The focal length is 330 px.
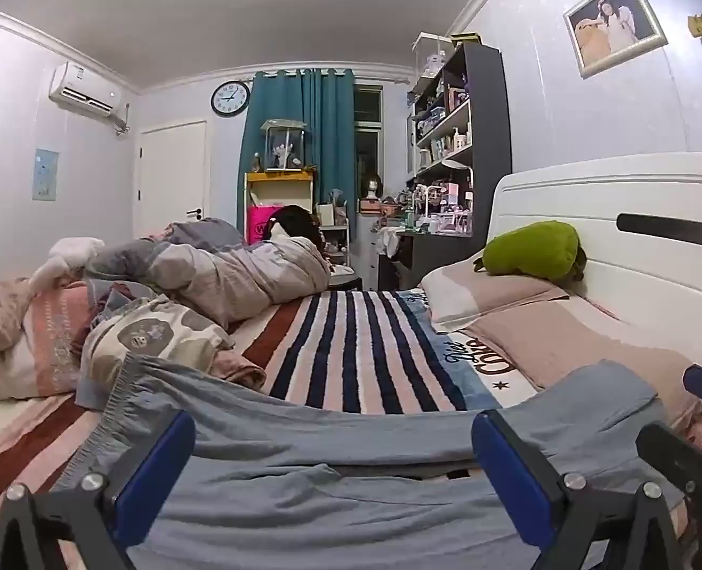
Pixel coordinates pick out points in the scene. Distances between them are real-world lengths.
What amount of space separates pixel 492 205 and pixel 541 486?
5.913ft

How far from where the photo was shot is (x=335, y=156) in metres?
2.98

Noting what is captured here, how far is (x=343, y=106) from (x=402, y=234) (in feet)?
6.01

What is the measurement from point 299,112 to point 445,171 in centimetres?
157.2

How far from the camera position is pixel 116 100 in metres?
2.19

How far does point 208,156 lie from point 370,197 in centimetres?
172.8

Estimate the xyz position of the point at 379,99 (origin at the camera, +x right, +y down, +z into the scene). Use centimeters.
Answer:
(31.7, -196.0, 305.0)

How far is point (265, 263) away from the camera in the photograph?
113.7 cm

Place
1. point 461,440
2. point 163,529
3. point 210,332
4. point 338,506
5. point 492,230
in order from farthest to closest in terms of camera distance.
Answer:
point 492,230
point 210,332
point 461,440
point 338,506
point 163,529

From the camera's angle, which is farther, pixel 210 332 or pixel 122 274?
pixel 122 274

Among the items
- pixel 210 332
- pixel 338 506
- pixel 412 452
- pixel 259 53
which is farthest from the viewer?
pixel 259 53

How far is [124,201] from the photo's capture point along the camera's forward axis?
2.83m

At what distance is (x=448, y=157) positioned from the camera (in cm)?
197.9

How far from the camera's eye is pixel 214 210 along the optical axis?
10.100ft

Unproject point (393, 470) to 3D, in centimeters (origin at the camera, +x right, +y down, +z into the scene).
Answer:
(5.6, 22.9, 35.8)

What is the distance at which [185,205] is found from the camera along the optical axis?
120.15 inches

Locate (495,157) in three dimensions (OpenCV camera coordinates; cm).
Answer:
(80.8, -72.6, 160.8)

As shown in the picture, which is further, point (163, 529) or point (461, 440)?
point (461, 440)

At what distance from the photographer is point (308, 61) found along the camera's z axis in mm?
2786

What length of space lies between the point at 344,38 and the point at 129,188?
2689mm

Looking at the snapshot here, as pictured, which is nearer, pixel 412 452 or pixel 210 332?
pixel 412 452

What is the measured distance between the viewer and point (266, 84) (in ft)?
9.22

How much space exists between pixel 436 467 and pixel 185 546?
0.32m
